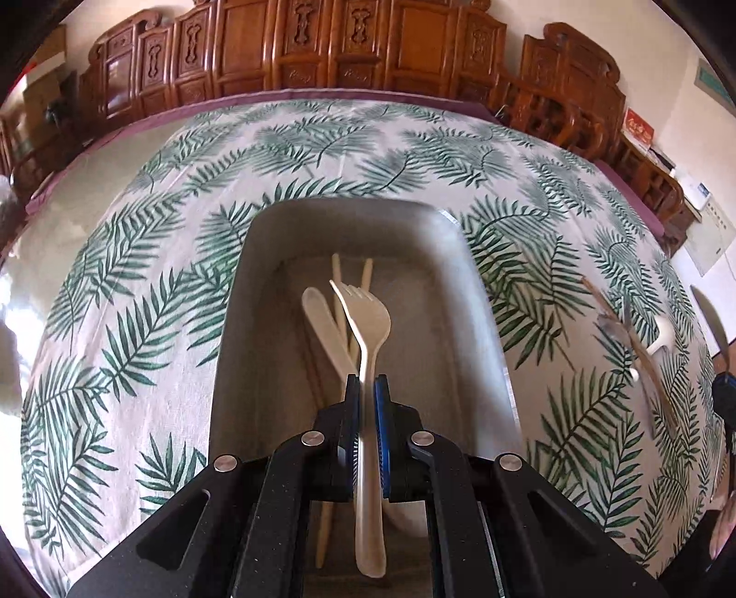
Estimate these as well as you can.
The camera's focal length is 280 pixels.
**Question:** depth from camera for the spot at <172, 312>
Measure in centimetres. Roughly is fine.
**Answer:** 17 centimetres

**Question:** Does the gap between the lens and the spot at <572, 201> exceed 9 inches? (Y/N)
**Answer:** Y

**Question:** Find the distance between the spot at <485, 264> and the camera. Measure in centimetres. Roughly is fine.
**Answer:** 22 centimetres

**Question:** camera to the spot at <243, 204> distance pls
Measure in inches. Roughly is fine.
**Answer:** 9 inches

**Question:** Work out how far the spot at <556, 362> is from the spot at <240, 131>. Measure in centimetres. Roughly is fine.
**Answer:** 48 centimetres

